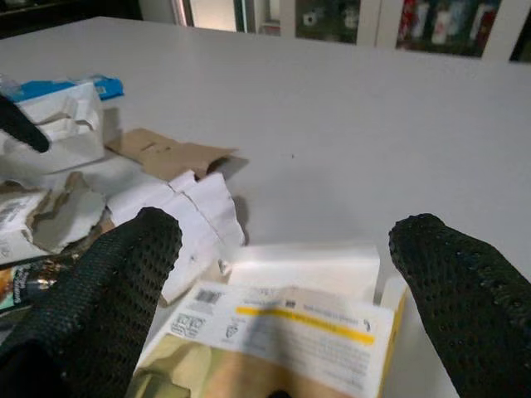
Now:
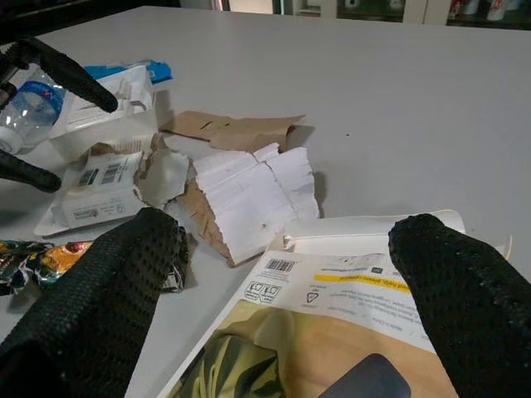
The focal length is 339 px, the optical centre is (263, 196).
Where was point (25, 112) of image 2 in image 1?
out of view
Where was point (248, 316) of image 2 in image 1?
[171, 352]
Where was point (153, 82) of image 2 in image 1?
[102, 99]
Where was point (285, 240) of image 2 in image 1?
[222, 267]
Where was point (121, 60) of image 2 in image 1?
[70, 75]
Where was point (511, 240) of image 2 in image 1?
hidden
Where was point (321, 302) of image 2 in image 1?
[238, 337]
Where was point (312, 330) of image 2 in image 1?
[228, 366]
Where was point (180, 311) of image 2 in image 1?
hidden
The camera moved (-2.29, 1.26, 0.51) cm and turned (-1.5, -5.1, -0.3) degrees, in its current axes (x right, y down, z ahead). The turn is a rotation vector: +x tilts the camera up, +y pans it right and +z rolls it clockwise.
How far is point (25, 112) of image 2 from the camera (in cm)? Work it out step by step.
Match in image 1: out of view, so can't triangulate
Estimated depth ≈ 37.7 cm
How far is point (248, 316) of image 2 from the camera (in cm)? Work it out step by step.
Match in image 1: (171, 352)
Lens distortion: small
Without the rotation = (171, 352) rotated by (1.5, 5.1, 0.3) degrees = (203, 338)
Parallax in x = 203 - 248 = -45 px
Pixels from centre = 203 - 263 = -60 px
Depth = (focal length · move right - pixels from centre · move ahead) / parallax = (339 · (-2.29) - (-60) · 0.51) / (-45) = (-776.31 - (-30.6)) / (-45) = -745.71 / (-45) = 16.6 cm
